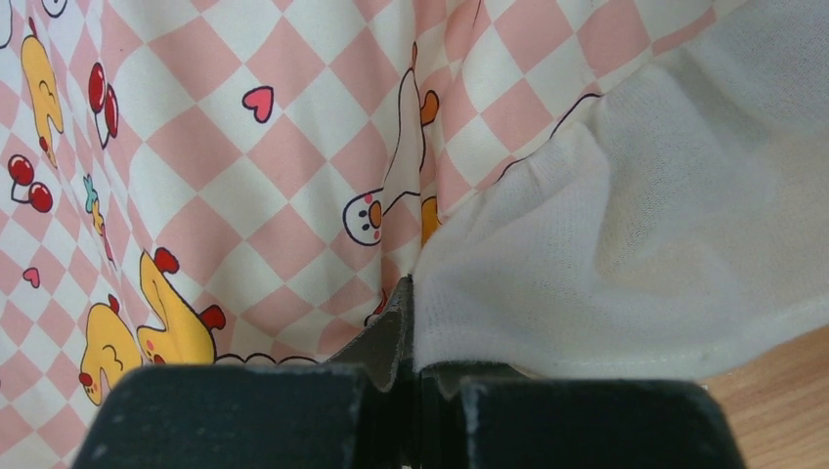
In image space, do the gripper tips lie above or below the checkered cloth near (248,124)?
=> below
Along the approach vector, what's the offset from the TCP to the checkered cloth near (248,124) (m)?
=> 0.018 metres
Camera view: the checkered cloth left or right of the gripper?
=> left
